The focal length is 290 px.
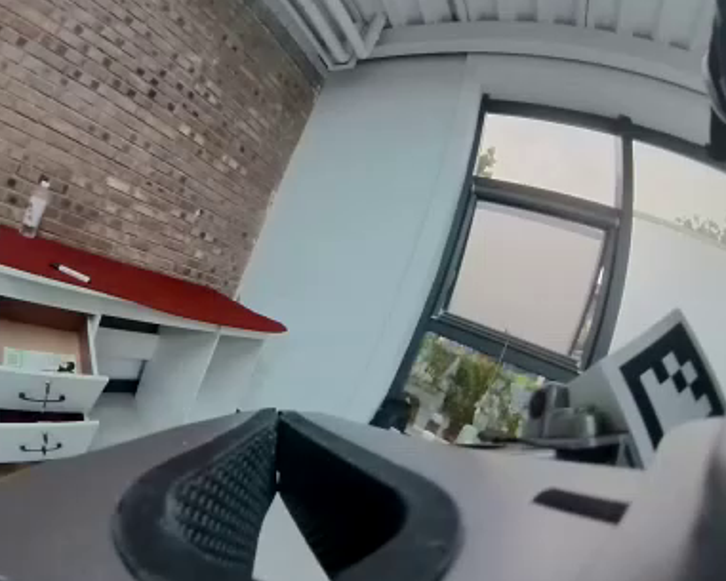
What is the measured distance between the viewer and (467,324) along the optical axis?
163.6 cm

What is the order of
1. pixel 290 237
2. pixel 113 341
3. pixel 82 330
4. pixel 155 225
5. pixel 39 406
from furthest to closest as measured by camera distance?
pixel 290 237 > pixel 155 225 > pixel 113 341 > pixel 82 330 > pixel 39 406

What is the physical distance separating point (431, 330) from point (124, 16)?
2.240m

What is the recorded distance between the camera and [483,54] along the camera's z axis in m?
1.591

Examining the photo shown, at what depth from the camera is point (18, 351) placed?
0.411 metres

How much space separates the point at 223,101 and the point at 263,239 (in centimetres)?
92.4

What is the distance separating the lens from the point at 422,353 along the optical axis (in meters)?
1.725

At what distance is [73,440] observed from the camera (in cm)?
47.6

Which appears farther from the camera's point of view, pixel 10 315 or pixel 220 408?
pixel 220 408

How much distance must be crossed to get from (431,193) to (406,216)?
18.4cm

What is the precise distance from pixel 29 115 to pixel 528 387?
262.8 cm

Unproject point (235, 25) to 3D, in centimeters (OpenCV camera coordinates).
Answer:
(-62.0, -153.8, 115.7)

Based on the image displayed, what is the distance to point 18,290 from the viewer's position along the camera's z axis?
389mm

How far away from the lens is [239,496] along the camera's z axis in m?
0.073

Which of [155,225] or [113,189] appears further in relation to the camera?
[155,225]

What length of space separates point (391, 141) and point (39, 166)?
1.861 meters

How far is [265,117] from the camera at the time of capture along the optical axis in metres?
1.599

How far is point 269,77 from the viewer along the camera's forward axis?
59.37 inches

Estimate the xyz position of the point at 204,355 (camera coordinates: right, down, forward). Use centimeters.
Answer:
(-65.8, 29.3, 109.2)

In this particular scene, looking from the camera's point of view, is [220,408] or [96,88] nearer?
[96,88]

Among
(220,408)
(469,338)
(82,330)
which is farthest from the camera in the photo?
(469,338)

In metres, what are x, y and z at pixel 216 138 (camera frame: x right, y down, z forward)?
(-0.780, -0.868, 1.334)

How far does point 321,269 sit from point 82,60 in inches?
63.27
